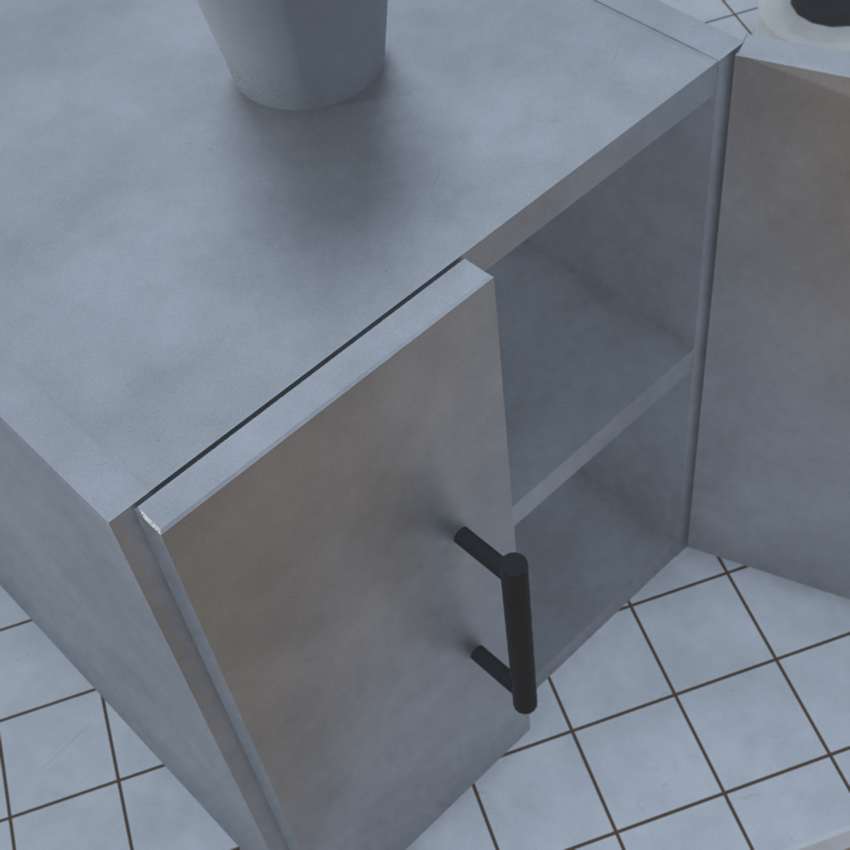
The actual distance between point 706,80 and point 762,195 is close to 7 cm.
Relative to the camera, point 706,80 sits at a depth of 52 cm.
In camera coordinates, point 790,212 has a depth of 57 cm.
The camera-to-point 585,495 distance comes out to 80 cm.
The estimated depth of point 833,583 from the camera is 75 cm.
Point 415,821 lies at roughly 68 cm from the camera.
